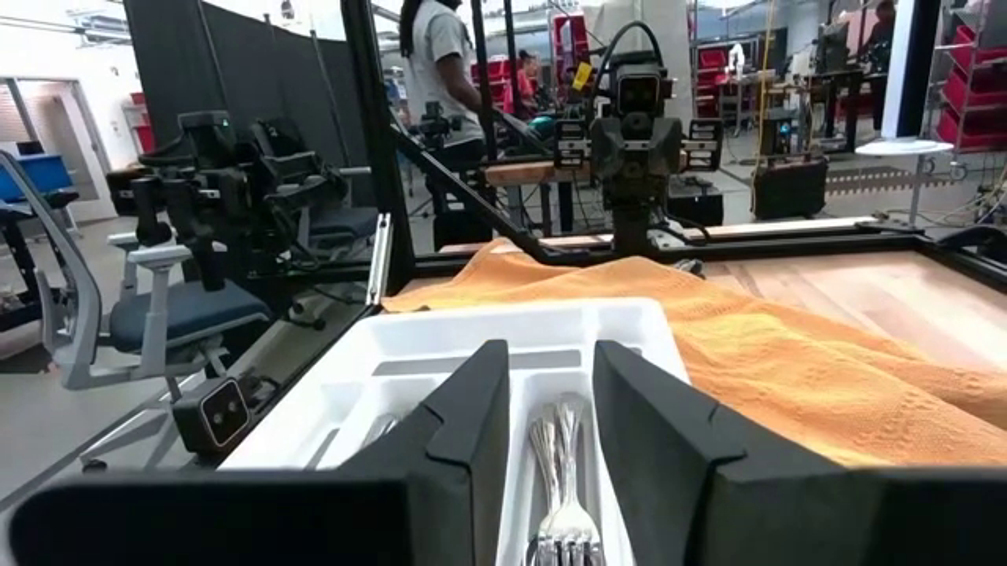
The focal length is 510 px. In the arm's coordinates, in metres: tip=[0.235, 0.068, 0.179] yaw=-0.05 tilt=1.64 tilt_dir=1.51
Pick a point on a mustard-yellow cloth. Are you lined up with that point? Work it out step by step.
Mustard-yellow cloth: at (837, 385)
Where the gripper would land if lowered vertically: below the image
Gap right in the image ≈ 0.218 m
Gap up in the image ≈ 0.231 m
Image right, in the arm's axes = (cos(yaw), sin(yaw)) = (cos(-0.05), sin(-0.05)) = (0.999, -0.050)
Image up, in the arm's axes = (-sin(yaw), cos(yaw)) = (0.050, 0.999)
Move = gap right × image right + gap up × image up = 0.218 × (0.999, -0.050) + 0.231 × (0.050, 0.999) = (0.229, 0.220) m
Target = tip + move = (0.235, 0.068) + (0.229, 0.220) = (0.464, 0.288) m
Distance to move = √(0.229² + 0.220²) = 0.318 m
Lined up (within 0.02 m)? 0.318 ≥ 0.02, so no
